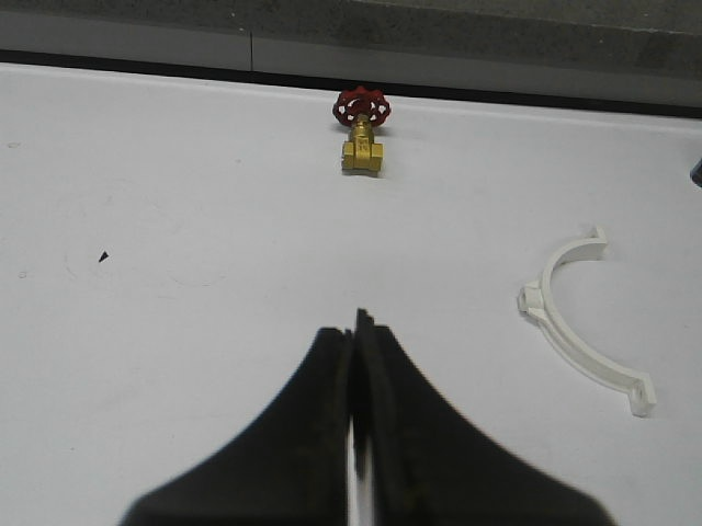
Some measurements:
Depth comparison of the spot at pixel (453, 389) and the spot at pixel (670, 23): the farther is the spot at pixel (670, 23).
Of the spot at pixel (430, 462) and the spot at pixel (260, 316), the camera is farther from the spot at pixel (260, 316).
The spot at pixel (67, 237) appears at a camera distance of 0.390 m.
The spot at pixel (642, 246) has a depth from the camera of 0.448 m.
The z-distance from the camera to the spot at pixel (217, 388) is 0.328 m.
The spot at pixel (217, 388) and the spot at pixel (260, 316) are 0.056 m apart.
